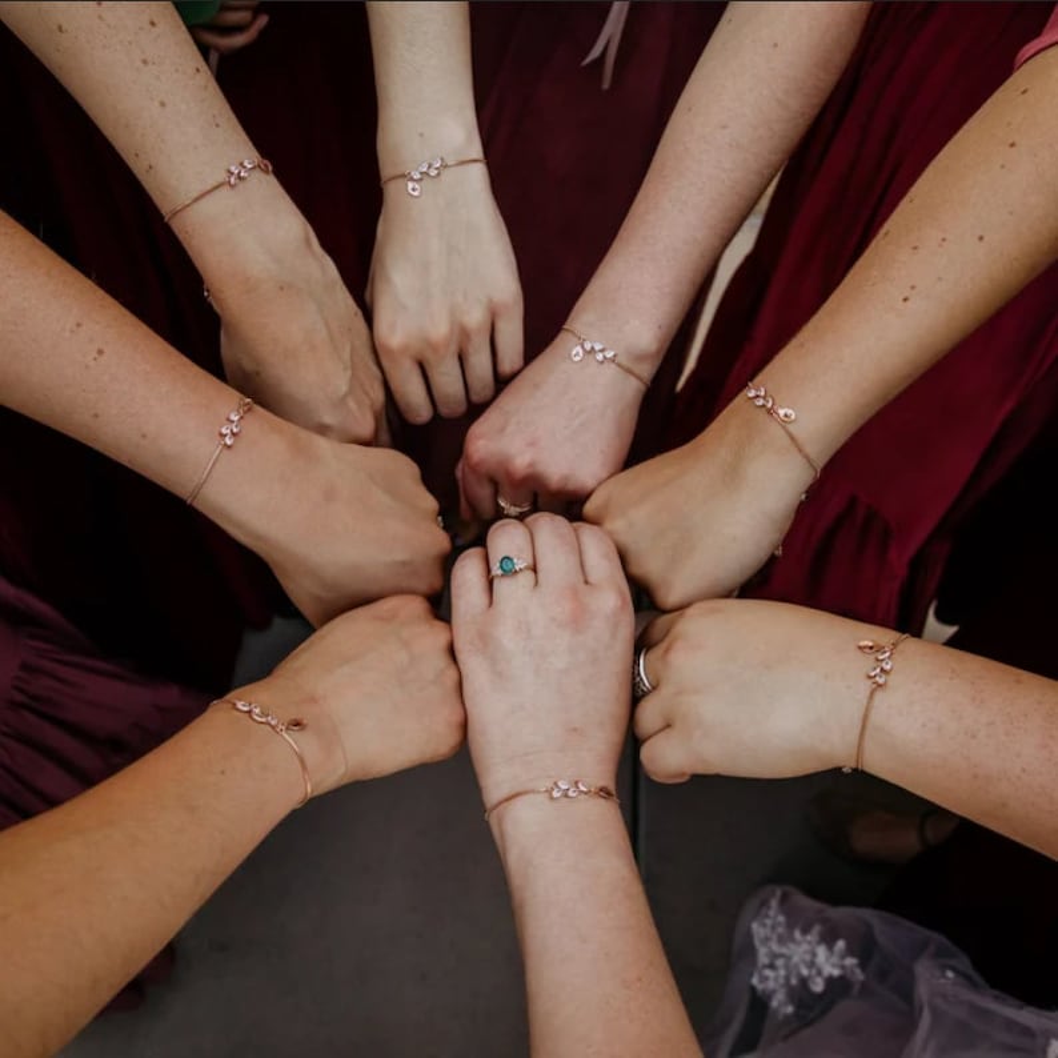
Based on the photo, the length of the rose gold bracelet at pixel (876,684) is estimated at two inches.
